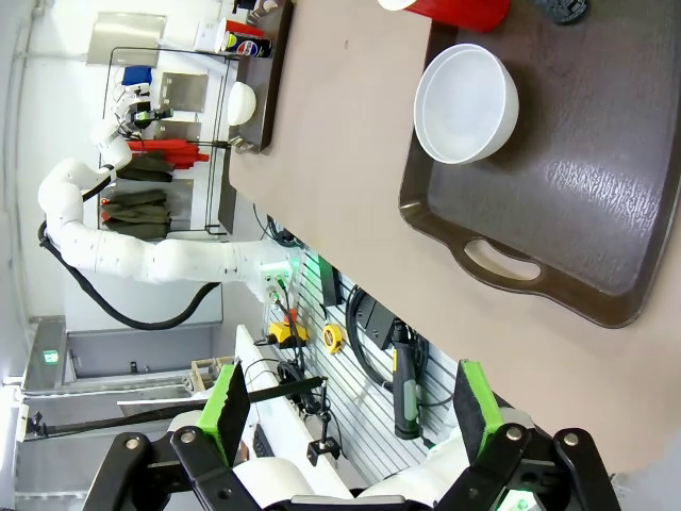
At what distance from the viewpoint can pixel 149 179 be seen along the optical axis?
3476 mm

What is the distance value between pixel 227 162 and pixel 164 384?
98.75 inches

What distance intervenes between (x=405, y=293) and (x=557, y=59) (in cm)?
31.7

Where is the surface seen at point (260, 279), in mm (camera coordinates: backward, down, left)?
(-1043, 44, 224)

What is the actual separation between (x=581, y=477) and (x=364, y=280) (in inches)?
18.69

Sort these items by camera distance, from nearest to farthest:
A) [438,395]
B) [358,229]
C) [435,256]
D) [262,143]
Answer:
[435,256] → [358,229] → [438,395] → [262,143]

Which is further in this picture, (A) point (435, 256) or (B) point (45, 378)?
(B) point (45, 378)

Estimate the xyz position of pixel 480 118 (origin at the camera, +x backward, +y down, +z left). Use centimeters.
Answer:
(-35.0, -14.5, -13.9)

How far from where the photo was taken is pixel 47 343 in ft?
10.993

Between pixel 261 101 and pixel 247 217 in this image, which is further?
pixel 247 217

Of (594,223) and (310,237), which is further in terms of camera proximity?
(310,237)

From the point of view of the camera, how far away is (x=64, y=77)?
2.713 metres

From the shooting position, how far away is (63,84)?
2.740 metres

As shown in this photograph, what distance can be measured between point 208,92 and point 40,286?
280.1 cm

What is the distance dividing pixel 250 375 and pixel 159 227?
3130 mm

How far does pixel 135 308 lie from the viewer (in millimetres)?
3773

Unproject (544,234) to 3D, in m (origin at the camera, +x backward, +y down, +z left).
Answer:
(-0.305, -0.025, -0.178)

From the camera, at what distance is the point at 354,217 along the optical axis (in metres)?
0.557

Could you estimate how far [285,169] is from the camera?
76.1cm

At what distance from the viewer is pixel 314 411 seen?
97.9 cm

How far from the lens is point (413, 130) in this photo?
41.0 cm

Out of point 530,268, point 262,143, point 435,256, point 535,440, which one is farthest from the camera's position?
point 262,143

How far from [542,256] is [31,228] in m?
4.404
